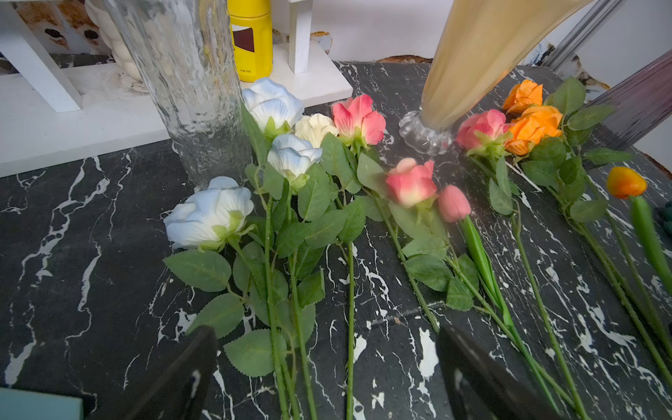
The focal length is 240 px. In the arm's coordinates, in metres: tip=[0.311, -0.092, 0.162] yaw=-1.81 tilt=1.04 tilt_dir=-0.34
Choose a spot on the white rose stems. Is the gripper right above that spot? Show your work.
White rose stems: at (291, 327)
Spot straight below the gripper: (300, 352)
Gap right in the image ≈ -0.010 m
Gap up in the image ≈ 0.020 m
Image right, in the arm's axes = (cos(yaw), sin(yaw)) = (cos(-1.81), sin(-1.81)) = (-0.237, -0.972)
Image up, in the arm's axes = (-sin(yaw), cos(yaw)) = (0.972, -0.237)
Move = gap right × image right + gap up × image up = -0.010 × (-0.237, -0.972) + 0.020 × (0.972, -0.237) = (0.022, 0.005) m
Goal = tip + move = (0.311, -0.092) + (0.022, 0.005) = (0.333, -0.087) m
Length of the move = √(0.022² + 0.005²) = 0.023 m
Lined up (within 0.02 m)? 0.023 ≥ 0.02, so no
